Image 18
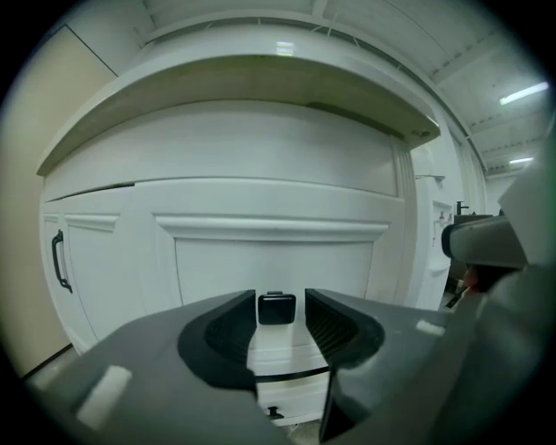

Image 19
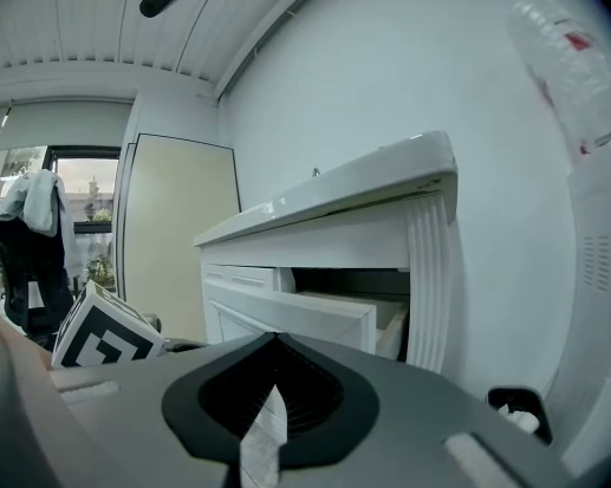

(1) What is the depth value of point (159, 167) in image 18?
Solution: Depth: 105 millimeters.
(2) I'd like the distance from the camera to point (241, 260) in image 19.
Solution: About 546 millimeters.
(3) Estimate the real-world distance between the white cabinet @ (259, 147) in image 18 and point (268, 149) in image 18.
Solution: 10 millimeters
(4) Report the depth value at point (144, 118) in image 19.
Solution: I'd say 1249 millimeters.
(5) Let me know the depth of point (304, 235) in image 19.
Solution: Approximately 359 millimeters.
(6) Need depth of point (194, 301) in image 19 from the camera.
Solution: 1100 millimeters.
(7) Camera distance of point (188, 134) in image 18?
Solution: Depth: 108 millimeters.
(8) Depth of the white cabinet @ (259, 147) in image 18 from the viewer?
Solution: The white cabinet @ (259, 147) in image 18 sits about 116 millimeters away.
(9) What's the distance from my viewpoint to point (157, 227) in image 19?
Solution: That's 1042 millimeters.
